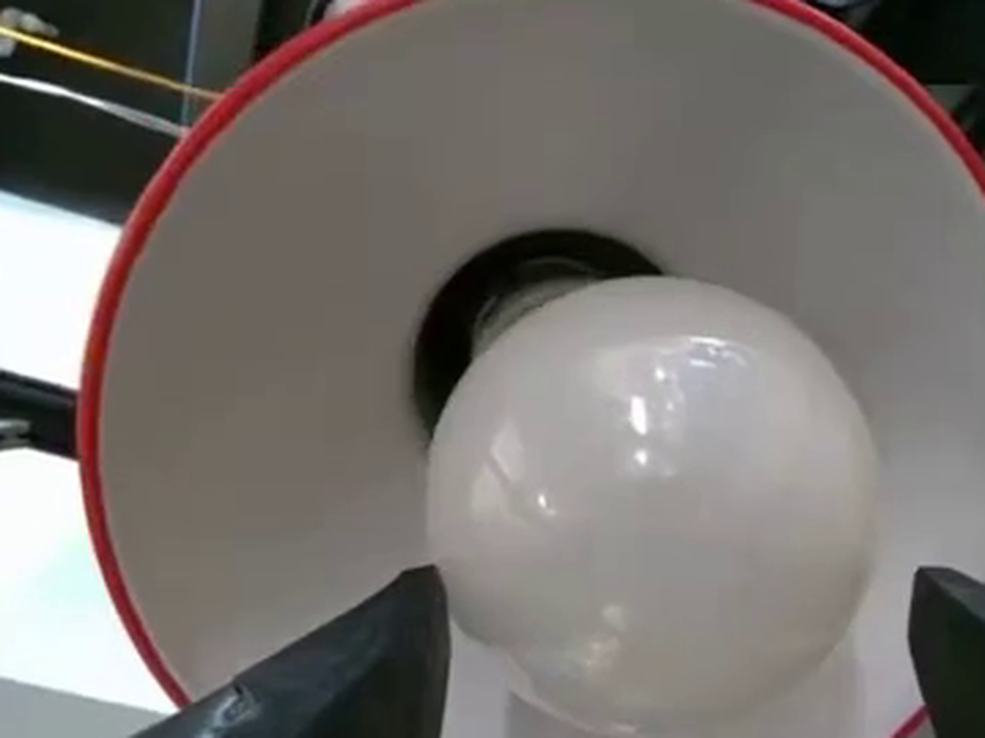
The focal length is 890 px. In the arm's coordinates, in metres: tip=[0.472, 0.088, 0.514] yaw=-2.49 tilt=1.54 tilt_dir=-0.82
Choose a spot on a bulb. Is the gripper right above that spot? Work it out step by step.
Bulb: at (657, 465)
Spot straight below the gripper: (691, 602)
Error right in the image ≈ 0.014 m, ignoring height (the point only appears left of the landing spot because of the viewpoint)
Error up in the image ≈ 0.005 m
Image right, in the arm's axes = (cos(yaw), sin(yaw)) = (cos(-2.49), sin(-2.49)) = (-0.795, -0.606)
Image up, in the arm's axes = (-sin(yaw), cos(yaw)) = (0.606, -0.795)
Move = error right × image right + error up × image up = 0.014 × (-0.795, -0.606) + 0.005 × (0.606, -0.795) = (-0.008, -0.012) m
New position = tip + move = (0.472, 0.088) + (-0.008, -0.012) = (0.464, 0.076) m
Distance to move = √((-0.008)² + (-0.012)²) = 0.014 m
Lined up (within 0.02 m)? 0.014 < 0.02, so yes
